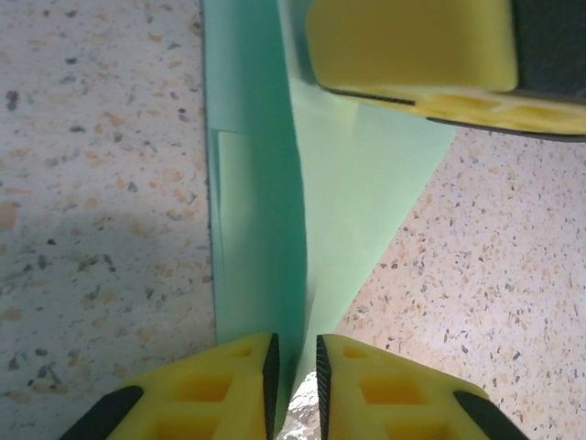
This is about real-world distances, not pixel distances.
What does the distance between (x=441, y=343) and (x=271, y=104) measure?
102 mm

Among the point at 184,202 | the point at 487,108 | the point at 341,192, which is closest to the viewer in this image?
the point at 487,108

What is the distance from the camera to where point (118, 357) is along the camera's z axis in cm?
8.0

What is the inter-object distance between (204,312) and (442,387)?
5.6cm

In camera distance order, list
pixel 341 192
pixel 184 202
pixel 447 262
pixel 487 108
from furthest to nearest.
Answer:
pixel 447 262
pixel 341 192
pixel 184 202
pixel 487 108

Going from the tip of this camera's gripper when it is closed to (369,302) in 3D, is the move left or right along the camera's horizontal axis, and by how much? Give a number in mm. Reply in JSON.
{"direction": "right", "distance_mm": 23}

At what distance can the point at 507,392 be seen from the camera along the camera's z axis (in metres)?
0.145

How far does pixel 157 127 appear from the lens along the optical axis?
0.089m

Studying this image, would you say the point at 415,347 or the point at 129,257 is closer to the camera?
the point at 129,257

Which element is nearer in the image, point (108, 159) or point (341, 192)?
point (108, 159)

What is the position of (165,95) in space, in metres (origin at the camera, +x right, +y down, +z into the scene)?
(-0.033, -0.032, 0.090)

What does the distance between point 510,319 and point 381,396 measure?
0.364ft

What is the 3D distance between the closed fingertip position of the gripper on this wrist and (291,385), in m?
0.012

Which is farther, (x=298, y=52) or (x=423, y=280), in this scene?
(x=423, y=280)

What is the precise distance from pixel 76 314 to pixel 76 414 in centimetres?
2.1

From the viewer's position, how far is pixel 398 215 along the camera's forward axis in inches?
4.91

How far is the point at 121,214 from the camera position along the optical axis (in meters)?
0.083

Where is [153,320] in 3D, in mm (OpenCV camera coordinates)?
(-33, 24, 84)

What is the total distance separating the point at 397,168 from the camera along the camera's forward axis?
0.411 feet

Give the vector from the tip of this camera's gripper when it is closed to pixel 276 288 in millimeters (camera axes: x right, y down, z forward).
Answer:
(-6, -15, 7)

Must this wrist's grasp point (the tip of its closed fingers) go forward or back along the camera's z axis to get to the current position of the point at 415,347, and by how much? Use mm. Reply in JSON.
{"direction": "forward", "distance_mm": 30}

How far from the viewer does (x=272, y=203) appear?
3.95 inches

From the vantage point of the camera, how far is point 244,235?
0.097 metres

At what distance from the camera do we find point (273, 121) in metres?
0.099

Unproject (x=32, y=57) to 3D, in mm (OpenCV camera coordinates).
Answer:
(-57, -36, 77)

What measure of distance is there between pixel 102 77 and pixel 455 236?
0.128 m

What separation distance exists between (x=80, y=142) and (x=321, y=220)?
0.066 metres
